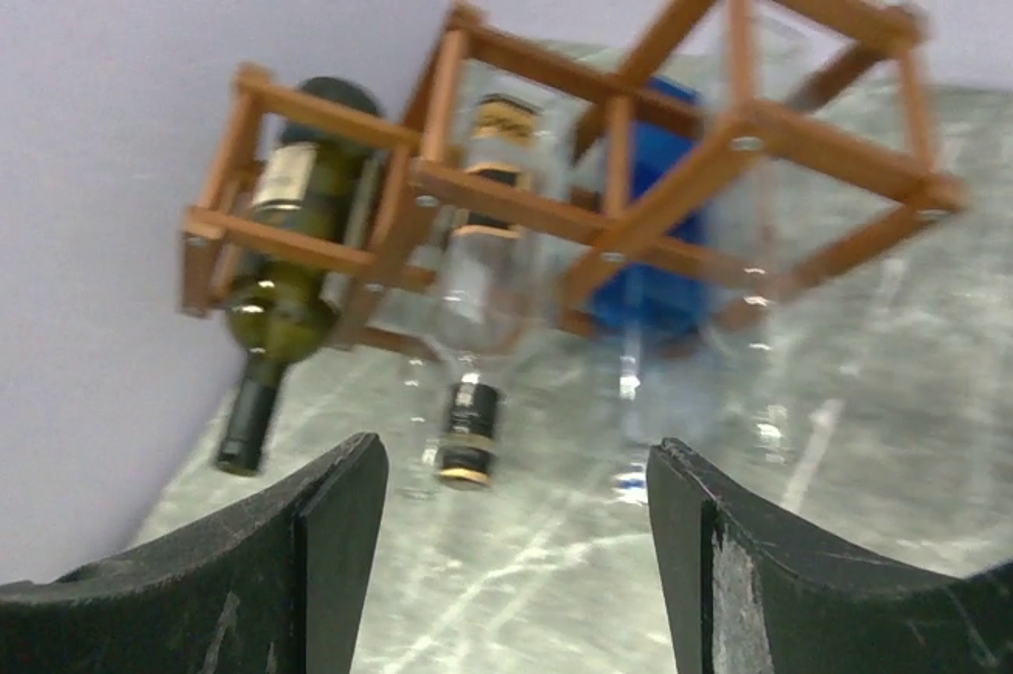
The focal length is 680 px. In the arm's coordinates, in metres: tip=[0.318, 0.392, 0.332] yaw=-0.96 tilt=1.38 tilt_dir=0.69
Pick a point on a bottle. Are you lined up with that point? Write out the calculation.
Bottle: pixel (280, 314)
Going straight down, the gripper lands at: (724, 632)
Error right in the image: about -0.233 m
Error up in the image: about 0.181 m
Image right, in the arm's axes = (cos(yaw), sin(yaw)) = (cos(-0.96), sin(-0.96)) = (0.574, -0.819)
Image up, in the arm's axes = (-sin(yaw), cos(yaw)) = (0.819, 0.574)
Move = error right * image right + error up * image up = -0.233 * (0.574, -0.819) + 0.181 * (0.819, 0.574) = (0.014, 0.295) m
Goal = tip + move = (0.318, 0.392) + (0.014, 0.295) = (0.332, 0.687) m
Length of the move = sqrt(0.014^2 + 0.295^2) = 0.295 m
Lined up (within 0.02 m)? 0.295 >= 0.02, so no
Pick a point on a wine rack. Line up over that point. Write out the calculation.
Wine rack: pixel (760, 131)
Going straight down, the gripper lands at: (724, 632)
Error right in the image: about 0.068 m
Error up in the image: about 0.166 m
Image right, in the arm's axes = (cos(yaw), sin(yaw)) = (cos(-0.96), sin(-0.96)) = (0.574, -0.819)
Image up, in the arm's axes = (-sin(yaw), cos(yaw)) = (0.819, 0.574)
Move = error right * image right + error up * image up = 0.068 * (0.574, -0.819) + 0.166 * (0.819, 0.574) = (0.175, 0.040) m
Goal = tip + move = (0.318, 0.392) + (0.175, 0.040) = (0.493, 0.432) m
Length of the move = sqrt(0.175^2 + 0.040^2) = 0.180 m
Lined up before the move (within 0.02 m)? 0.180 >= 0.02, so no
